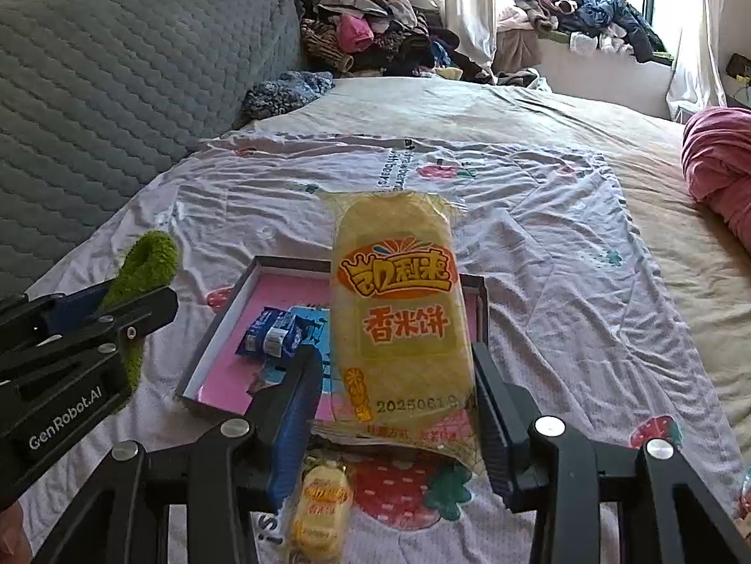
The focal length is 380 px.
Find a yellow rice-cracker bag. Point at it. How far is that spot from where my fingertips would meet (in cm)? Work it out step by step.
Where the fingertips would meet: pixel (396, 360), depth ≈ 12.9 cm
Yellow rice-cracker bag: pixel (402, 360), depth ≈ 9.9 cm
Forward = object depth − fingertip depth = 9.9 − 12.9 = -3.0 cm
Right of the fingertips ≈ 0.1 cm
Down from the fingertips ≈ -0.8 cm
Total distance = √(forward² + right² + down²) = √((-3.0)² + 0.1² + (-0.8)²) = 3.1 cm
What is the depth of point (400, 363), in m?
0.10
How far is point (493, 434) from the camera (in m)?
0.08
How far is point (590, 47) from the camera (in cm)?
212.4
